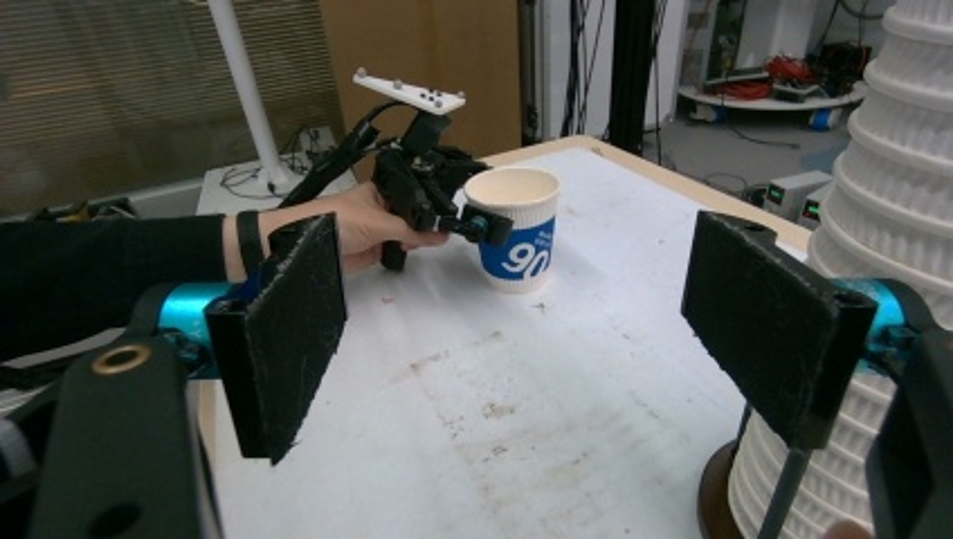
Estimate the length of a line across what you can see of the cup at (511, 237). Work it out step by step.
Physical size: about 10.7 cm
Opposite edges: (511, 167), (511, 290)
Size in the image = 290 - 167 = 123 px
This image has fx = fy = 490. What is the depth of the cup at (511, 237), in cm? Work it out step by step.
Depth = focal length * physical size / size in the image = 490 * 10.7 / 123 = 42.6 cm
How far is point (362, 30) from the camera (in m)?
1.735
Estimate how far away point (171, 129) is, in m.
2.095
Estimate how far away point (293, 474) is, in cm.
29.5
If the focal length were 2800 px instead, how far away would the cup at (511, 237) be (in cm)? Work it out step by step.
Depth = focal length * physical size / size in the image = 2800 * 10.7 / 123 = 243.6 cm
